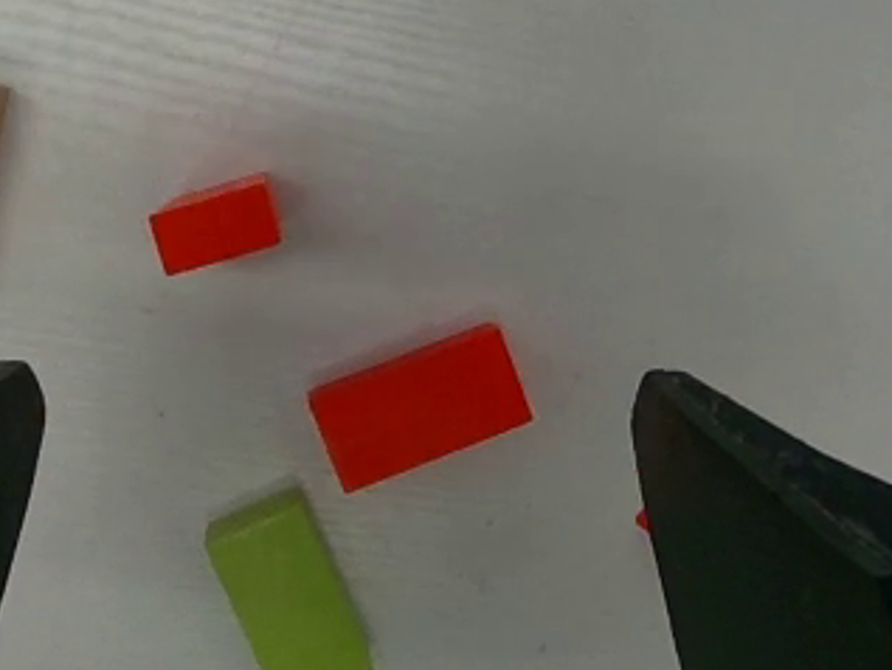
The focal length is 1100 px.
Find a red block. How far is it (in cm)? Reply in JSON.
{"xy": [448, 395], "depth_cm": 26.7}
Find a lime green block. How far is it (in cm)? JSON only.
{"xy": [271, 558], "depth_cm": 26.9}
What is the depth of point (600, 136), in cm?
27.4
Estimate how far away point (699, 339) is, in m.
0.284
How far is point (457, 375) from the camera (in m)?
0.267
